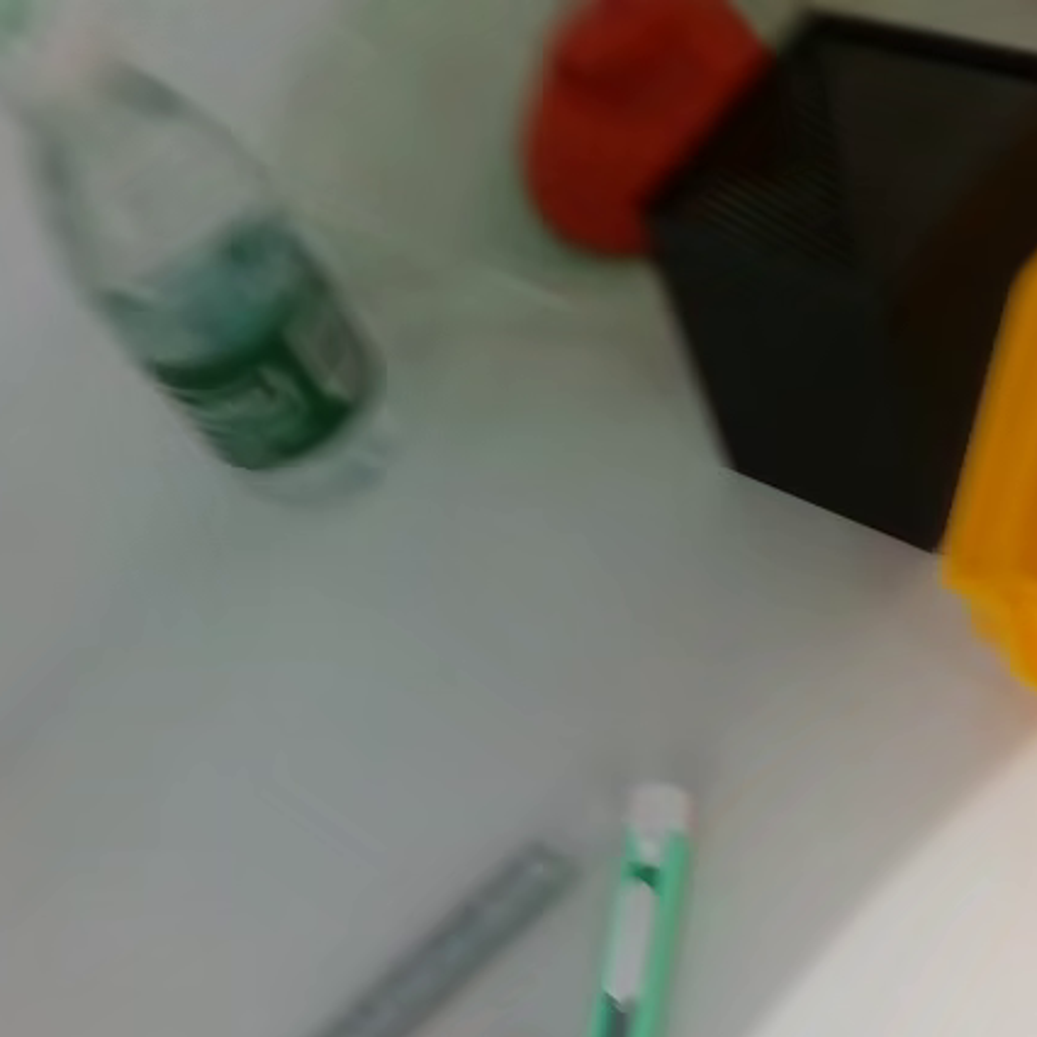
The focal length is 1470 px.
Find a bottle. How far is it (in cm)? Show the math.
Pixel: (166, 220)
Opposite edges: (85, 293), (266, 183)
Apparent size = √((266 − 85)² + (293 − 183)²) = 212 px
True size ≈ 5.7 cm
Depth = focal length × true size / apparent size = 1470 × 5.7 / 212 = 39.5 cm
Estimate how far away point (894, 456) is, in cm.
36.8
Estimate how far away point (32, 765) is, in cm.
46.2
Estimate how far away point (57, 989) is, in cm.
41.4
